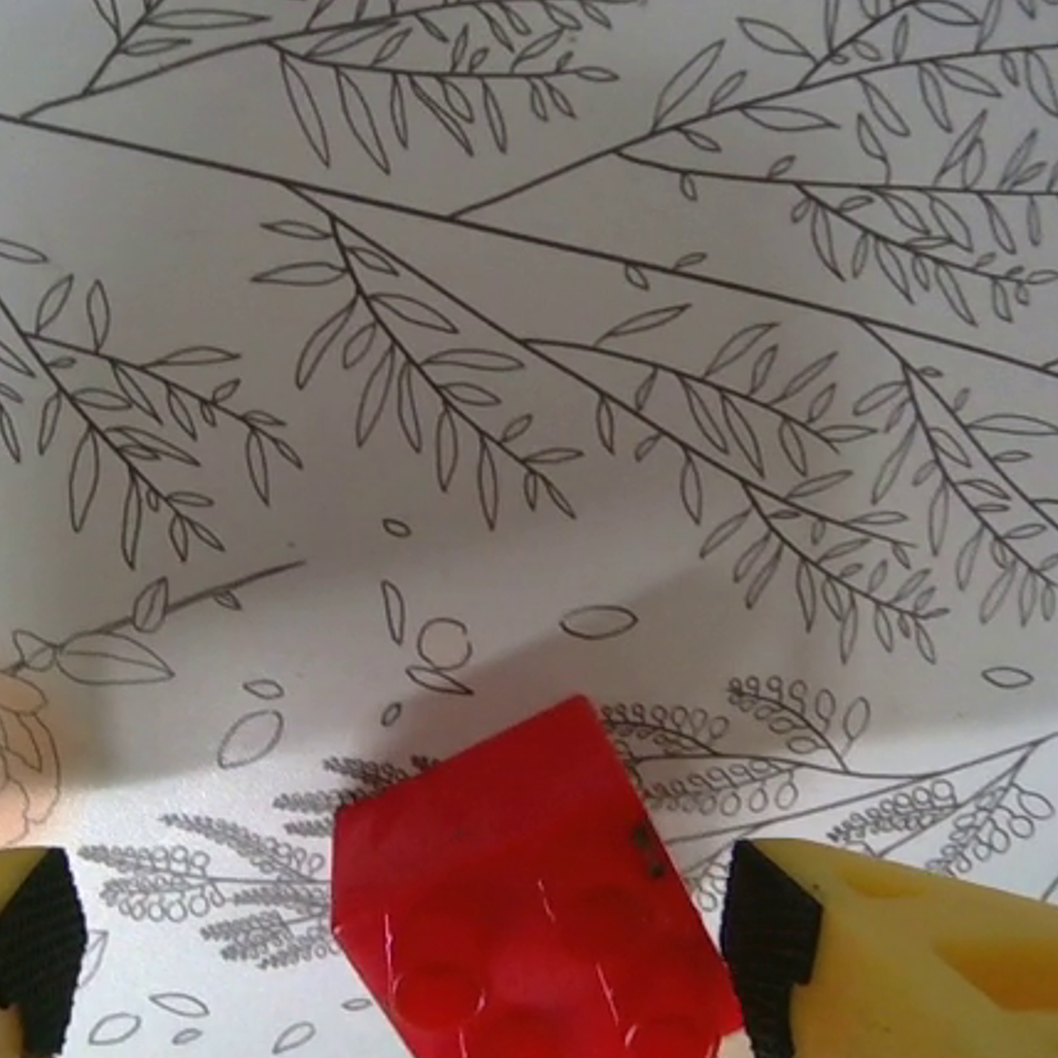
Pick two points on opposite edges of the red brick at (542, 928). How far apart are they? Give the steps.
Real size ≈ 2.9 cm
Edge pixels: (382, 1010), (671, 864)
Apparent size = √((671 − 382)² + (1010 − 864)²) = 324 px
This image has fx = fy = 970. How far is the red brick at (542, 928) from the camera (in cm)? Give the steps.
Depth = focal length × real size / apparent size = 970 × 2.9 / 324 = 8.7 cm
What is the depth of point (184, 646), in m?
0.10
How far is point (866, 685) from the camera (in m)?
0.11
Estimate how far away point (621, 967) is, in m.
0.09
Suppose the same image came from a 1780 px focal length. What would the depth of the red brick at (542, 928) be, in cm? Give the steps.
Depth = focal length × real size / apparent size = 1780 × 2.9 / 324 = 15.9 cm
